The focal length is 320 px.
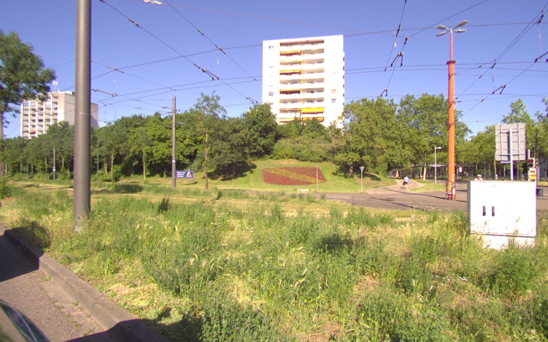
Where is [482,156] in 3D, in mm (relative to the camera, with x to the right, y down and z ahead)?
(51419, -3562, 77498)

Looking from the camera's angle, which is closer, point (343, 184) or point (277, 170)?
point (343, 184)

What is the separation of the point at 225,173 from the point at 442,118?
48.7 metres

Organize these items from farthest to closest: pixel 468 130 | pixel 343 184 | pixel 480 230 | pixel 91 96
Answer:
pixel 468 130, pixel 343 184, pixel 91 96, pixel 480 230

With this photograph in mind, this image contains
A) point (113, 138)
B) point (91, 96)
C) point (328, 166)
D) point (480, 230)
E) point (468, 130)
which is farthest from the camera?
point (468, 130)

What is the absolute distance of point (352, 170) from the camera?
47.8 meters

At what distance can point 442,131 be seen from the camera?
218ft

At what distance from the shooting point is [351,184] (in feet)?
147

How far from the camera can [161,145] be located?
52.9 m

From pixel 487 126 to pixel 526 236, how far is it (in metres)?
73.0

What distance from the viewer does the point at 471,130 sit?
68.9 meters

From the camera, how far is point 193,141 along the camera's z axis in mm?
56145

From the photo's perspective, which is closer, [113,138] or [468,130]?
[113,138]

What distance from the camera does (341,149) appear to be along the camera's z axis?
4897 cm

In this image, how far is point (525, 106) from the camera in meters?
52.8

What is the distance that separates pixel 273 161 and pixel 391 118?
3454 cm

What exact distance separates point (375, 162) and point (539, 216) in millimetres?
43712

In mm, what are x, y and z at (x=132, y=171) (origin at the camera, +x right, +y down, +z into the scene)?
(-28209, 196, 64427)

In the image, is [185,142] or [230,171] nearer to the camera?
[230,171]

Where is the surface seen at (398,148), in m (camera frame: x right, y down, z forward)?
(26.82, -4.85, 68.28)

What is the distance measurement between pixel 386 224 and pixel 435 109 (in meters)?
69.2

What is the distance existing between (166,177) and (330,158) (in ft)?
93.9

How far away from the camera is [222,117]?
25136 mm
